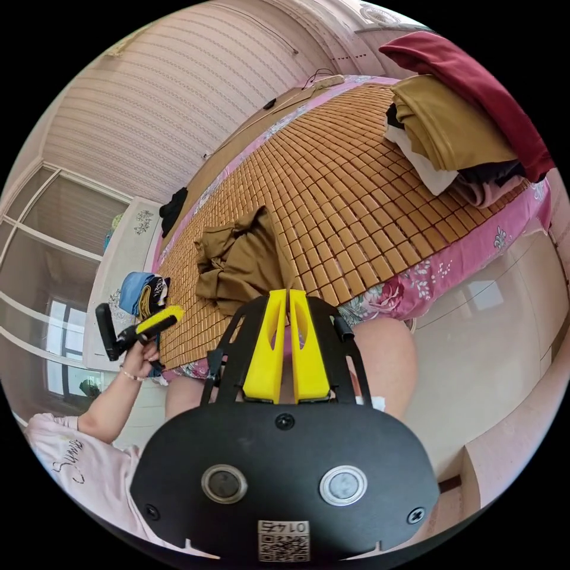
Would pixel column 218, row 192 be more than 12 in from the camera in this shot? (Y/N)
Y
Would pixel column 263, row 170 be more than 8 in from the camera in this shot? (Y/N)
Y
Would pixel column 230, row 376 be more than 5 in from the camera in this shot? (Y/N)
N
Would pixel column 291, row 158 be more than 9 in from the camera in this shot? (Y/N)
Y
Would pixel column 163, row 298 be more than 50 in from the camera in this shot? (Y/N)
N
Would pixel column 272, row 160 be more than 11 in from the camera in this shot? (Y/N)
Y
